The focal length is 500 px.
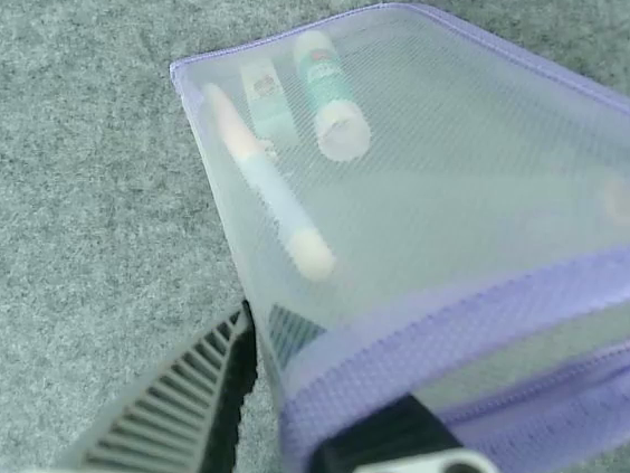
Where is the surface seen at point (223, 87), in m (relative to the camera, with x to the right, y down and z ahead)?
(-0.039, -0.064, 0.218)

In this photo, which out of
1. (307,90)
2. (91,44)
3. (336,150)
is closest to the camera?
(336,150)

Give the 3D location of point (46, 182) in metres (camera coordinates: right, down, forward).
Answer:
(-0.134, -0.027, 0.248)

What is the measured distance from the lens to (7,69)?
245mm

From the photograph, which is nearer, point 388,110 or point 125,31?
point 388,110

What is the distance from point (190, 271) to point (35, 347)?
3.39 inches

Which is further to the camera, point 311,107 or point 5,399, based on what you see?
point 5,399

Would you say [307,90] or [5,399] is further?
[5,399]

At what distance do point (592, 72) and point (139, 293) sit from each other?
25.6 centimetres

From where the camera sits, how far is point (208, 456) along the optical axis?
3.17 inches

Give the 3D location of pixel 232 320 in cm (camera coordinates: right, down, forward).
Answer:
(-2.0, 2.0, 12.0)

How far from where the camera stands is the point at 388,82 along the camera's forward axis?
203 mm

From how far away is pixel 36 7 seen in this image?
24.5 cm

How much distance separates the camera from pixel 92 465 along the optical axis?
2.94 inches

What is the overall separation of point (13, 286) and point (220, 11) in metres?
0.172

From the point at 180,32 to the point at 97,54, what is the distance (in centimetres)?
4.2

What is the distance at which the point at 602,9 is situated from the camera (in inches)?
10.32

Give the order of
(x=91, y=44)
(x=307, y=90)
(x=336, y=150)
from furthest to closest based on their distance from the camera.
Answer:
(x=91, y=44) > (x=307, y=90) > (x=336, y=150)

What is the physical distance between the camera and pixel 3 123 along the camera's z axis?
24.6 cm

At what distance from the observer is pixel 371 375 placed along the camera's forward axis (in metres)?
0.085

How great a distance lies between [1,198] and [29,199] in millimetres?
14

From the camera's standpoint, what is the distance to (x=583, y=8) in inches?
10.29

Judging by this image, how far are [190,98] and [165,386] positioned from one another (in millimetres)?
165
